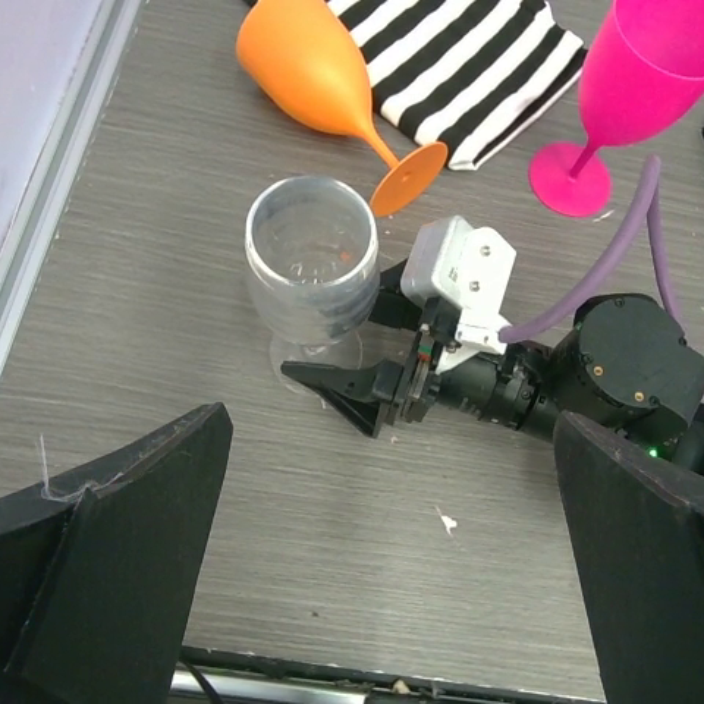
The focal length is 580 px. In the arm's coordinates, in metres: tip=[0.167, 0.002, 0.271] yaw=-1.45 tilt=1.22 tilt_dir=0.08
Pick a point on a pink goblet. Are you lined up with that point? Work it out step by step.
Pink goblet: at (660, 52)
Going straight down, the gripper lands at: (348, 504)
Offset right in the image ≈ 0.199 m
Offset up in the image ≈ 0.293 m
Image right, in the arm's axes = (cos(yaw), sin(yaw)) = (cos(-1.45), sin(-1.45)) = (0.121, -0.993)
Image up, in the arm's axes = (-sin(yaw), cos(yaw)) = (0.993, 0.121)
Move = offset right * image right + offset up * image up = 0.199 * (0.121, -0.993) + 0.293 * (0.993, 0.121) = (0.315, -0.162) m
Goal = tip + move = (0.167, 0.002) + (0.315, -0.162) = (0.482, -0.160) m
Distance to move = sqrt(0.315^2 + (-0.162)^2) = 0.354 m
Lined up (within 0.02 m)? 0.354 >= 0.02, so no
